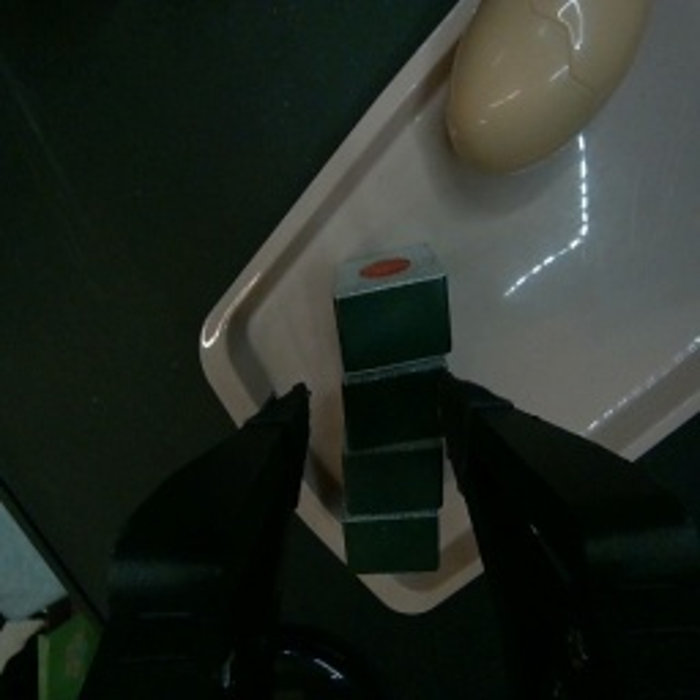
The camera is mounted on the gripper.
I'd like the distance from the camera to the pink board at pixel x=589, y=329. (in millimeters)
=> 177mm
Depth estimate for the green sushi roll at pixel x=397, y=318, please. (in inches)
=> 5.5in
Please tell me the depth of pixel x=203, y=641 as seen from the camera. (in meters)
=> 0.068m
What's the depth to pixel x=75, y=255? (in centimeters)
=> 18.6cm
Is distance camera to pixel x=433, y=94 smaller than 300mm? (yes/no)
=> yes
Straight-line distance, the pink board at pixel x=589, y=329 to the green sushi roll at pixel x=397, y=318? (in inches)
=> 3.6in
